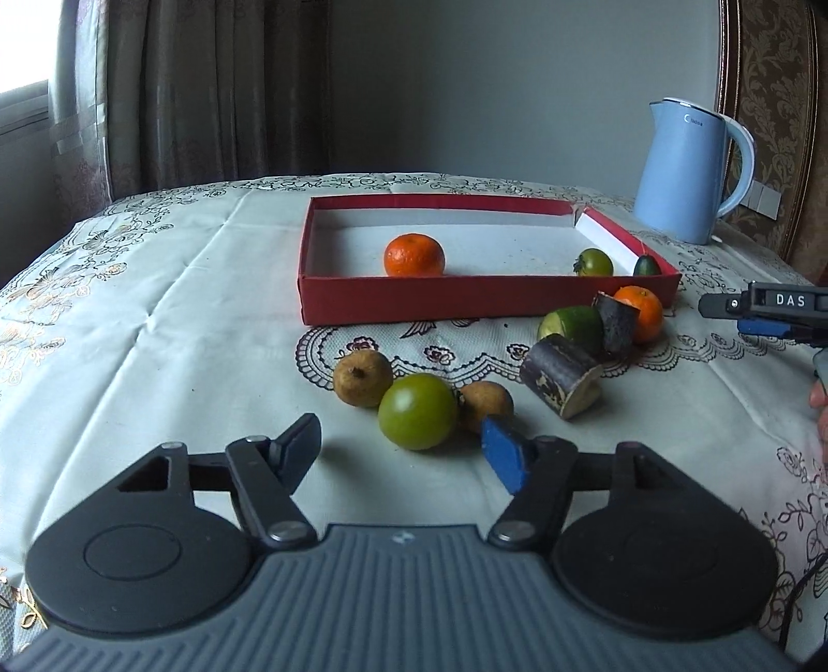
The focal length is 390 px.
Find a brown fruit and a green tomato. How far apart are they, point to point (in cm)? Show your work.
Brown fruit: at (363, 376), depth ≈ 17.6 cm
Green tomato: at (418, 409), depth ≈ 15.3 cm
Difference in the image plane ≈ 2.7 cm
Depth difference = 17.6 - 15.3 = 2.3 cm
Distance = √(difference in the image plane² + depth difference²) = √(2.7² + 2.3²) = 3.5 cm
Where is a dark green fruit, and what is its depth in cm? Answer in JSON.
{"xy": [645, 266], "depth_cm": 28.2}
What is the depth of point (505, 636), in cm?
3.7
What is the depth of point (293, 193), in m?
0.487
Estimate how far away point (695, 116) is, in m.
0.395
